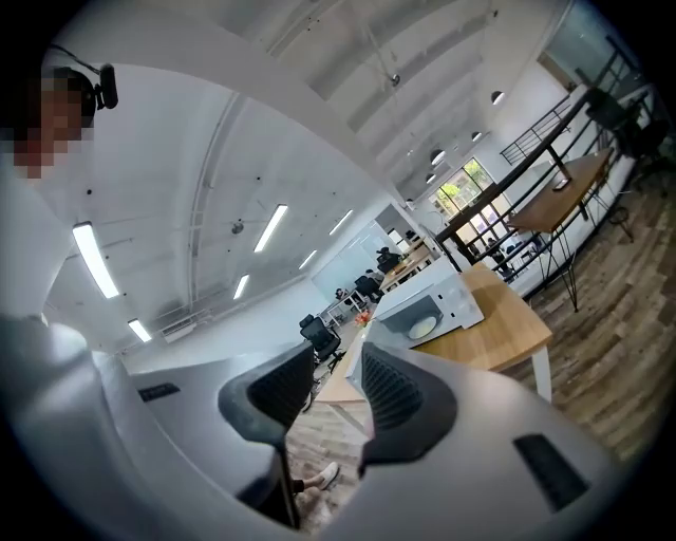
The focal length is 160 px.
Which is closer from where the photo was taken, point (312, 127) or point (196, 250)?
point (312, 127)

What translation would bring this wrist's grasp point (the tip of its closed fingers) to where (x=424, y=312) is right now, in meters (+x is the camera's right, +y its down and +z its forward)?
(0.521, 0.217, 0.770)

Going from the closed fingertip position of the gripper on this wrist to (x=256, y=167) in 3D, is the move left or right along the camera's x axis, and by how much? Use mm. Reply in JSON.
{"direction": "left", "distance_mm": 1535}

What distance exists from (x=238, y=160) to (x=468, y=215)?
10.914ft

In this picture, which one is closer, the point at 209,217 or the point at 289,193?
the point at 209,217

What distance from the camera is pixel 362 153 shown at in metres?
1.593

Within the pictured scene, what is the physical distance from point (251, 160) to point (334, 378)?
3.359 metres

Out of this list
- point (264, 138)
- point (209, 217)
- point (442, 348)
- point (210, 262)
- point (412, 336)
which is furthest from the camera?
point (210, 262)

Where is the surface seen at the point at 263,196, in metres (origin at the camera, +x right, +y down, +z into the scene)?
(-1.700, -1.617, 3.235)

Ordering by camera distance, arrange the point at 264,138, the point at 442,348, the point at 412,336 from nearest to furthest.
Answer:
the point at 442,348 → the point at 412,336 → the point at 264,138

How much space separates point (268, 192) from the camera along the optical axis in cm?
326.9

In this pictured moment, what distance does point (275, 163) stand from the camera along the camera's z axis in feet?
8.889

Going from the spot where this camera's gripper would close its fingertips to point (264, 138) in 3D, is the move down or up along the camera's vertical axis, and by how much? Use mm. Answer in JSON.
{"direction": "up", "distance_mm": 2224}

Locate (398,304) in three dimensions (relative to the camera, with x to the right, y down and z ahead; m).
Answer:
(0.286, 0.179, 0.724)

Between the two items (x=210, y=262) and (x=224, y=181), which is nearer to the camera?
(x=224, y=181)

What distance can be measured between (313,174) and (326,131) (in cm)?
310.6

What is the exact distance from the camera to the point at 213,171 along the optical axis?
5.758 feet

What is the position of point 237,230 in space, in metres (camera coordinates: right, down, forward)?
(-1.632, -0.589, 2.278)

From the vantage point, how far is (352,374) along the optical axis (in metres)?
0.468

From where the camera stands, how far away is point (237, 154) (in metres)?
2.022

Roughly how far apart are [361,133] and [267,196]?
274.9 cm

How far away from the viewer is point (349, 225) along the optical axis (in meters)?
6.506

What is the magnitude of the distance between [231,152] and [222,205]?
1087mm

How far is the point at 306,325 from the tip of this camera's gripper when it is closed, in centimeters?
352.4

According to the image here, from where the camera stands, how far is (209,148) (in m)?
1.392

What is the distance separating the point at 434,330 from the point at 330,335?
113.49 inches

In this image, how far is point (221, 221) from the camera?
9.437 feet
